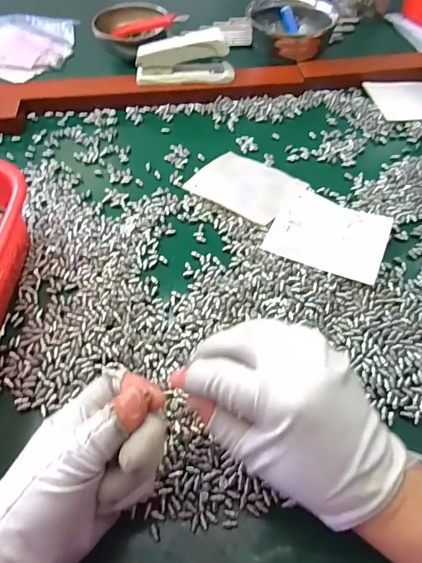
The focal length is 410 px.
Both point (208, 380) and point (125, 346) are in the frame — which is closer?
point (208, 380)

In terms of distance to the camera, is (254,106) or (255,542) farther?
(254,106)

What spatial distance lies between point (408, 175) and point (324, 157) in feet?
0.31

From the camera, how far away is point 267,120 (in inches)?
20.93

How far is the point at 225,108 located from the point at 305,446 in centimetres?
46.2

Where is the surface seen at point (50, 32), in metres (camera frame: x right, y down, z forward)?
(-0.254, -0.393, 0.664)

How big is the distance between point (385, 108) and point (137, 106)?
32.7 cm

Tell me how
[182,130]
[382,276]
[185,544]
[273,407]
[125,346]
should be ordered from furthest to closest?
[182,130]
[382,276]
[125,346]
[185,544]
[273,407]

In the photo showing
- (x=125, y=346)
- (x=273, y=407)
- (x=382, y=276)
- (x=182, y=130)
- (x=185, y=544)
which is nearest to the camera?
(x=273, y=407)

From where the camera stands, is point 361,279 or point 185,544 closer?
point 185,544

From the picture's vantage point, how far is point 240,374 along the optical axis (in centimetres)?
21.9

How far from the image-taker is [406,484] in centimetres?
21.6

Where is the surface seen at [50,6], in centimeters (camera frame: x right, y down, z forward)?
(-60.7, -104.2, 159.4)

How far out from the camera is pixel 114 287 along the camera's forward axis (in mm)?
376

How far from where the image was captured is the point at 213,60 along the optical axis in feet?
1.77

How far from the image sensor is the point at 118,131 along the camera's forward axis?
1.731 feet

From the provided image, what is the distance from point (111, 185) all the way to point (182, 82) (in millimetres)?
188

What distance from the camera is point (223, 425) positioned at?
233 millimetres

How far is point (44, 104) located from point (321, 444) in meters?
0.54

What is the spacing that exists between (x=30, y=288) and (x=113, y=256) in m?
0.08

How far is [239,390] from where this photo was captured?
0.21 meters

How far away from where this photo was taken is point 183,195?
0.45 meters

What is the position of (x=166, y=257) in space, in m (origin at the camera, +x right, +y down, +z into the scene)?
(-0.043, -0.023, 0.402)
